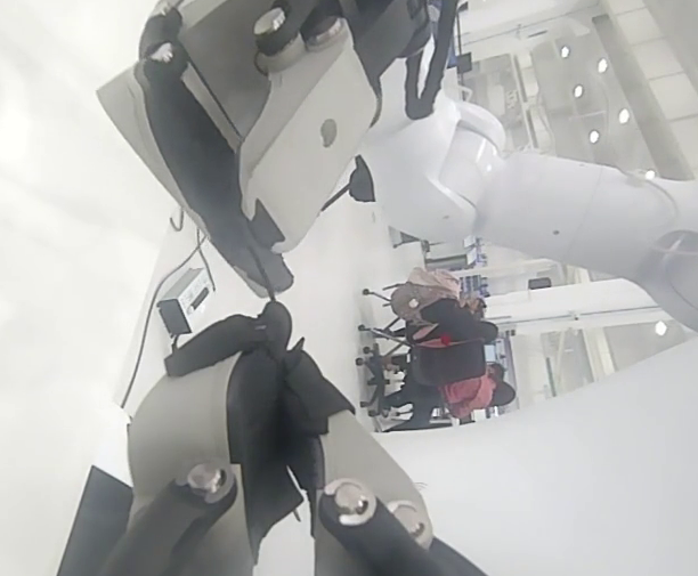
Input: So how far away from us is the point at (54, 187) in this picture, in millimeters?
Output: It's 410mm away.
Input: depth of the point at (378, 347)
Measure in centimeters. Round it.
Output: I'd say 463cm.
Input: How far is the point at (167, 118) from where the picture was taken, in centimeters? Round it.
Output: 15cm, roughly.
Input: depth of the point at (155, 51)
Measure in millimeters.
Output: About 152mm from the camera.
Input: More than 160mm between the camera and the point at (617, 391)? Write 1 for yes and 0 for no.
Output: 1
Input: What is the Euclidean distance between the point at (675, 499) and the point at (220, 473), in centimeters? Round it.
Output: Looks like 32cm.
